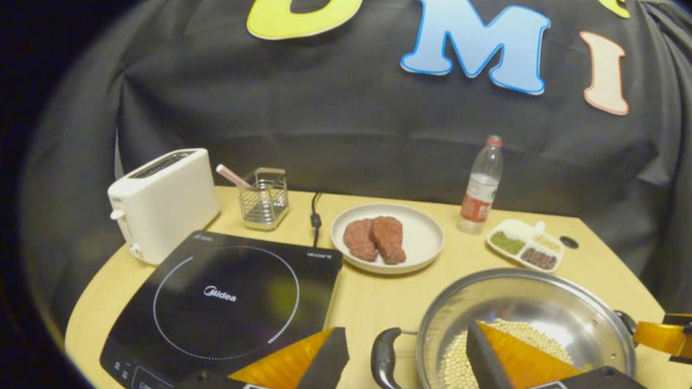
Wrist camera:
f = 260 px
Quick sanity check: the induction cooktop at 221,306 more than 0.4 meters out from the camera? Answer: No
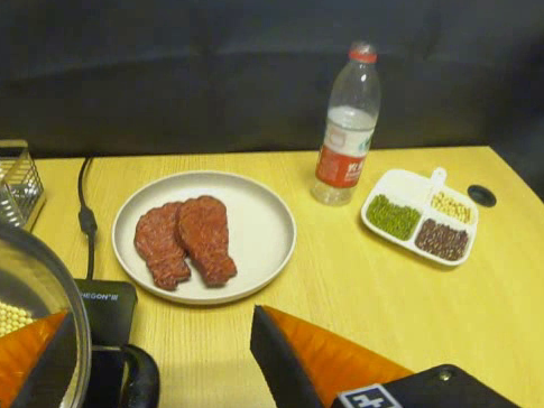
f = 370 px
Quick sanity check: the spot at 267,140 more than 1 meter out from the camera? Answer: No
